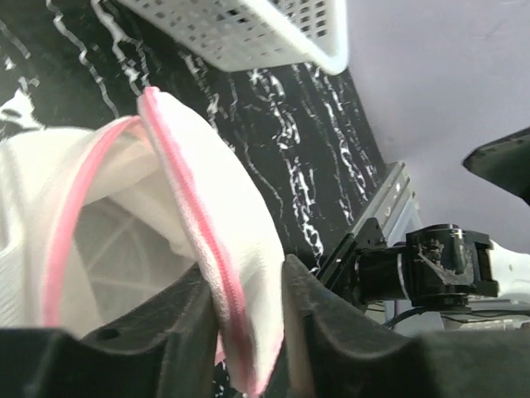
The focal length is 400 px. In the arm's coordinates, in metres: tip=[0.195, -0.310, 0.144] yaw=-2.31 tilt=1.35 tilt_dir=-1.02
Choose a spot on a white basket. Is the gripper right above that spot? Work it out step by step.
White basket: pixel (248, 31)
Spot straight below the gripper: (250, 260)
Offset right in the image ~ 0.056 m
Offset up in the image ~ 0.182 m
Image right, in the arm's axes = (cos(yaw), sin(yaw)) = (cos(-2.31), sin(-2.31)) = (-0.674, -0.739)
Image up, in the arm's axes = (-sin(yaw), cos(yaw)) = (0.739, -0.674)
Move = offset right * image right + offset up * image up = 0.056 * (-0.674, -0.739) + 0.182 * (0.739, -0.674) = (0.097, -0.164) m
New position = tip + move = (0.195, -0.310) + (0.097, -0.164) = (0.292, -0.474) m
Length of the move = sqrt(0.097**2 + (-0.164)**2) = 0.191 m
Lined up (within 0.02 m)? 0.191 >= 0.02, so no
